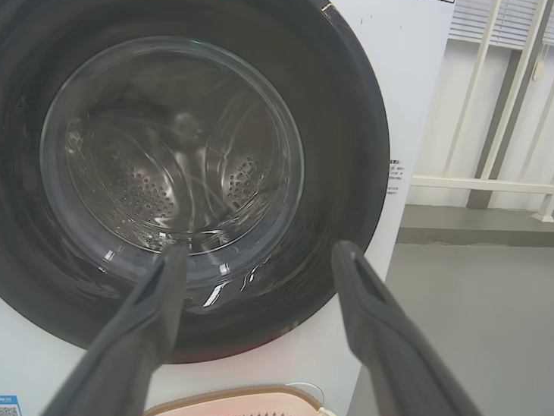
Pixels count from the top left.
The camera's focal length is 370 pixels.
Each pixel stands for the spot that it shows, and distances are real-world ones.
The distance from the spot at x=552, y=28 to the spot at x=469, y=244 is 32.8 inches.
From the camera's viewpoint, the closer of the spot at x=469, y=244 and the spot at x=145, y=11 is the spot at x=145, y=11.
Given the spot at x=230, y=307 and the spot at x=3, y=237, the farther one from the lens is the spot at x=230, y=307.
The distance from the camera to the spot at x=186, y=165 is 17.7 inches.
